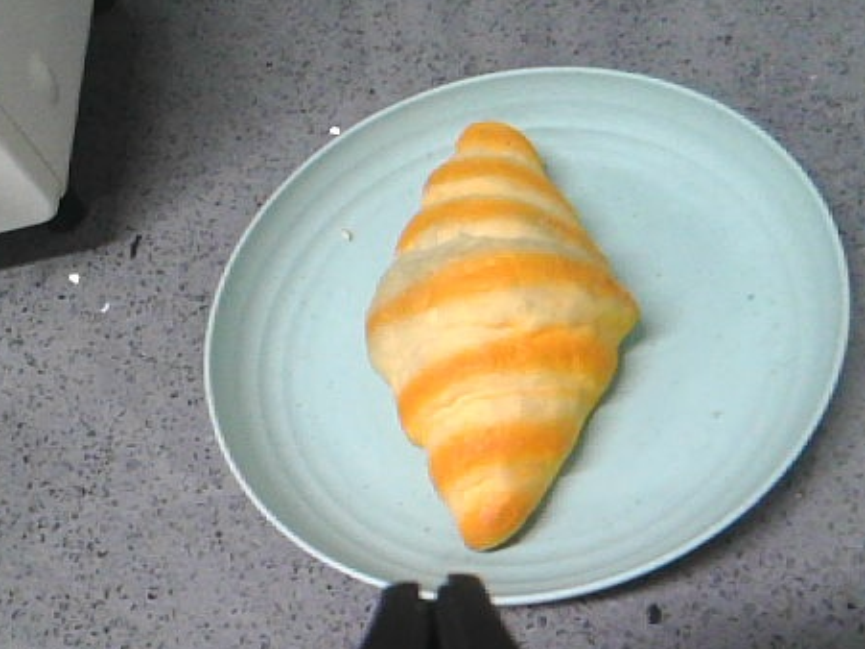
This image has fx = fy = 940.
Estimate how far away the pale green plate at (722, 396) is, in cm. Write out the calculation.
Real span ≈ 19.6 cm
Opposite edges: (206, 336), (846, 336)
Span in pixels = 846 - 206 = 640 px
Distance from the camera = focal length · real span / span in pixels = 940 · 19.6 / 640 = 28.8 cm
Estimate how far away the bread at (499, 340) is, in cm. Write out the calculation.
Real span ≈ 7.8 cm
Opposite edges: (380, 281), (606, 394)
Span in pixels = √((606 - 380)² + (394 - 281)²) = 253 px
Distance from the camera = focal length · real span / span in pixels = 940 · 7.8 / 253 = 29.0 cm
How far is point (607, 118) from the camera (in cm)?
34.2
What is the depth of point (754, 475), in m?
0.258
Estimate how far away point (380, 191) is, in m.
0.359
